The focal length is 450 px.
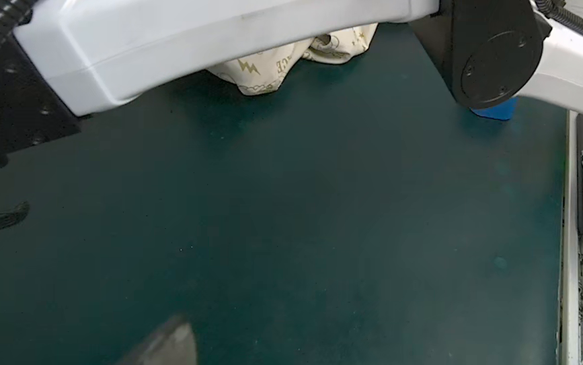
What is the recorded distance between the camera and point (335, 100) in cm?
53.8

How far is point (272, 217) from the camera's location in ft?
1.428

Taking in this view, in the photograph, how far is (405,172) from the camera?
1.564ft

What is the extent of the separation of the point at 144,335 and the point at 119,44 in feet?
0.760

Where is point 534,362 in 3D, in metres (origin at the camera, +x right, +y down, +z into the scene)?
(0.196, 0.137, 0.356)

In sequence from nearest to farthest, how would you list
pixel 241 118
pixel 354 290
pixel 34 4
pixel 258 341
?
pixel 34 4 → pixel 258 341 → pixel 354 290 → pixel 241 118

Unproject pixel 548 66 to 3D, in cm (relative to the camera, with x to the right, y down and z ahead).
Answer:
(16.3, -6.7, 25.4)

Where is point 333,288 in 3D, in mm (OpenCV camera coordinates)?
(39, 79, 396)

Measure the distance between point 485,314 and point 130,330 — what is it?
0.267m

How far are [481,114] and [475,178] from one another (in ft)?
0.342

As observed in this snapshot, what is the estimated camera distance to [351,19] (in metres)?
0.210

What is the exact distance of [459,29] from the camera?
21.1 cm

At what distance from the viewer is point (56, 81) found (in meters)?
0.196

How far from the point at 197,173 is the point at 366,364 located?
22.0cm

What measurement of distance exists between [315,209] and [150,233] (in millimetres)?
133

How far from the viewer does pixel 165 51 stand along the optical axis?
0.661ft

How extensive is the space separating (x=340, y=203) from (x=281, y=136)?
0.328 feet

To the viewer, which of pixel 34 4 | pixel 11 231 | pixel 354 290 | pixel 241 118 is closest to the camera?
pixel 34 4

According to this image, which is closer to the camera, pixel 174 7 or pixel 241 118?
pixel 174 7

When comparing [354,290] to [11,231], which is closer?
[354,290]

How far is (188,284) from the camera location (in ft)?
1.302

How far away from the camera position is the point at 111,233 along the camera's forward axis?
42.2 cm

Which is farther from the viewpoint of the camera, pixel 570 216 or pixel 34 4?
pixel 570 216
